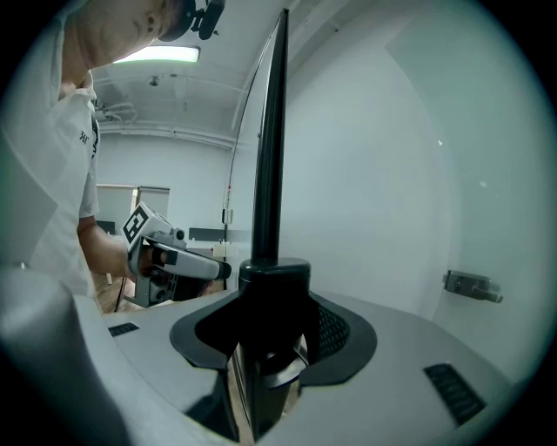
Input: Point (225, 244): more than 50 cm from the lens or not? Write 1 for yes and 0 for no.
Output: 1
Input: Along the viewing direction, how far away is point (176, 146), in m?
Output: 2.05 m.
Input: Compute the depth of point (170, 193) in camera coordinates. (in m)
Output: The camera is 2.06 m from point (170, 193).
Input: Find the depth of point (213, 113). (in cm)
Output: Depth: 214 cm.
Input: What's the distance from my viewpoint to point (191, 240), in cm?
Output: 217 cm from the camera.
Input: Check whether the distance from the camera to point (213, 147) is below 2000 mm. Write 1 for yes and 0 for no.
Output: 0
